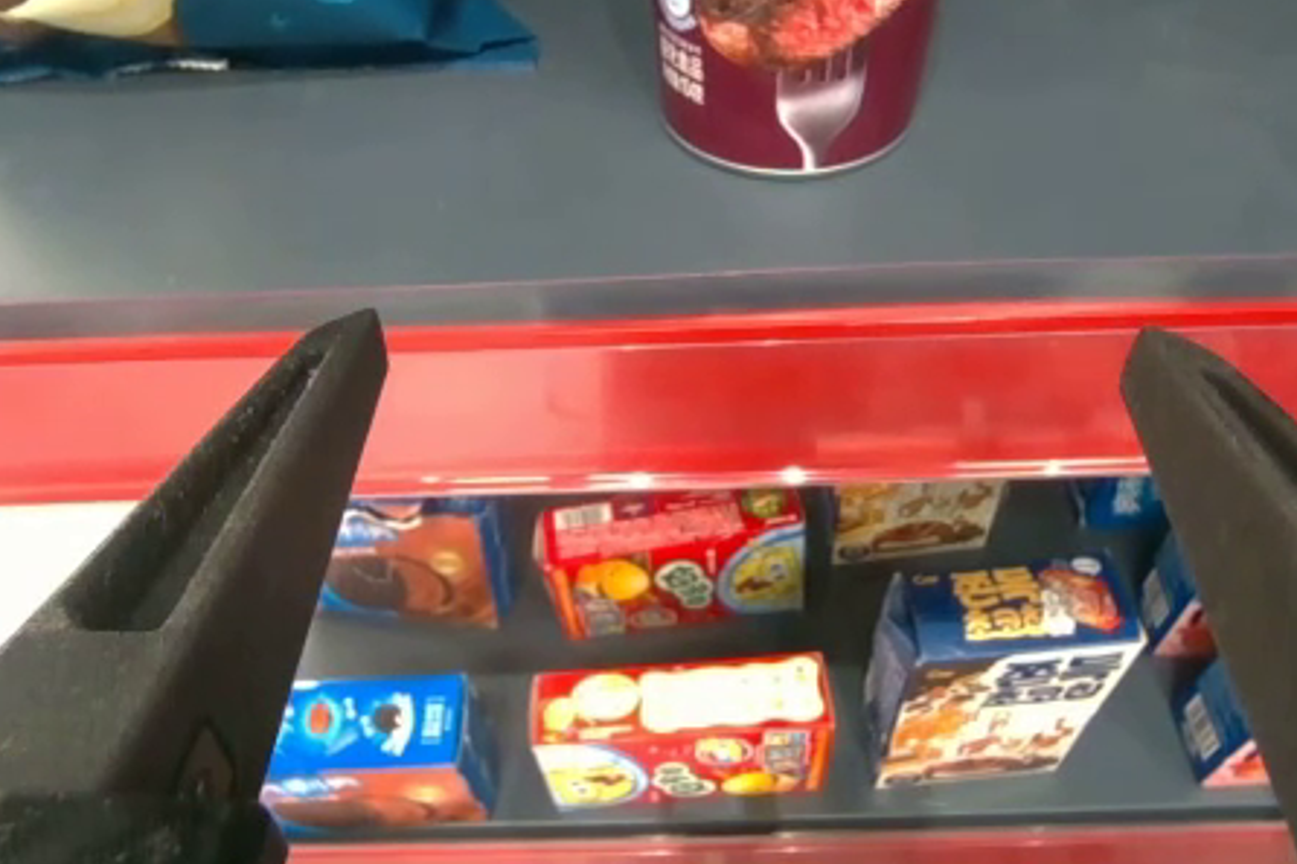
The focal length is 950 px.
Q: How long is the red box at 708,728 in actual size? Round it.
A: 14 cm
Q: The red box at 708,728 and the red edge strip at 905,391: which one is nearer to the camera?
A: the red edge strip
